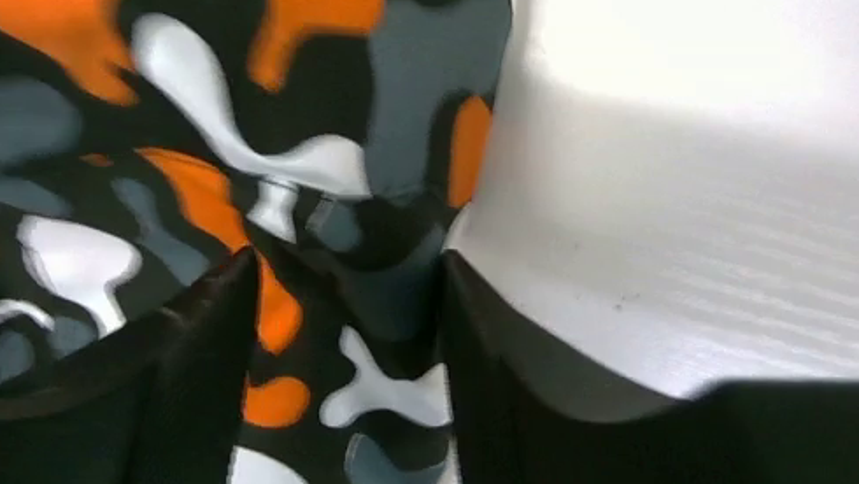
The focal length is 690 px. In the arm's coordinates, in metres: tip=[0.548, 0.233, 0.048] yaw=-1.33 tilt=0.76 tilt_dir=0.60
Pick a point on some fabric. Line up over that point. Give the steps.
Fabric: at (104, 62)
Going straight down, the gripper lands at: (348, 264)
Error right in the image ≈ -0.054 m
Error up in the image ≈ 0.043 m
Image right, in the arm's axes = (cos(yaw), sin(yaw)) = (cos(-1.33), sin(-1.33)) = (0.238, -0.971)
Image up, in the arm's axes = (-sin(yaw), cos(yaw)) = (0.971, 0.238)
Move = error right × image right + error up × image up = -0.054 × (0.238, -0.971) + 0.043 × (0.971, 0.238) = (0.029, 0.063) m
Goal = tip + move = (0.548, 0.233) + (0.029, 0.063) = (0.577, 0.296) m
Distance to move = √(0.029² + 0.063²) = 0.069 m
Lined up to begin with (within 0.02 m)? 0.069 ≥ 0.02, so no
